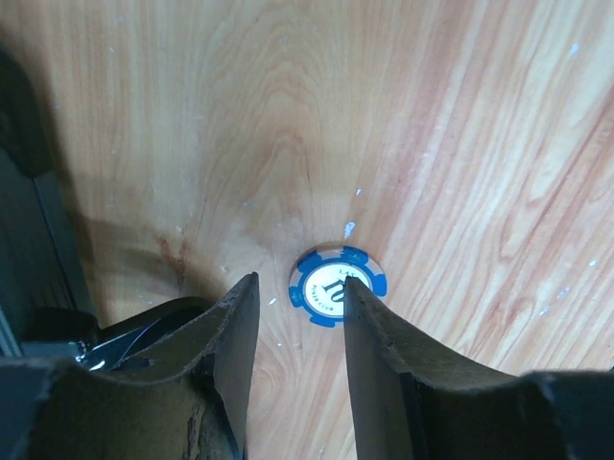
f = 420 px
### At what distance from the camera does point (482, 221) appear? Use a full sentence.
In this image, the depth of point (482, 221) is roughly 6.1in.

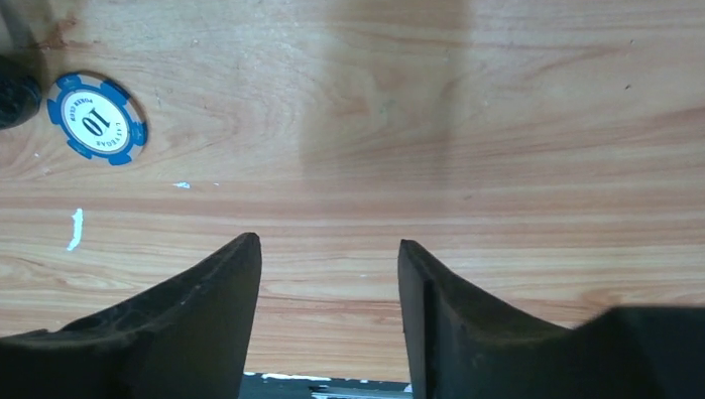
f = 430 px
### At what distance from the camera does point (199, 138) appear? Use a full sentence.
In this image, the depth of point (199, 138) is roughly 6.8in.

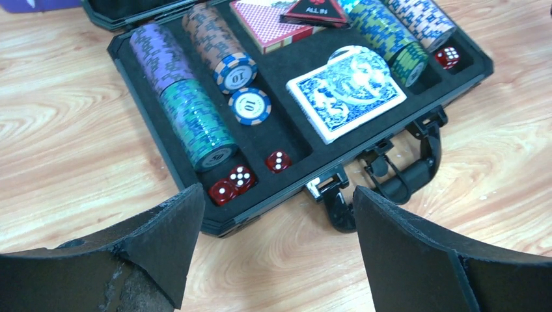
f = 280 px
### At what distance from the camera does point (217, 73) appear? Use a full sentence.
In this image, the depth of point (217, 73) is roughly 9.5in.

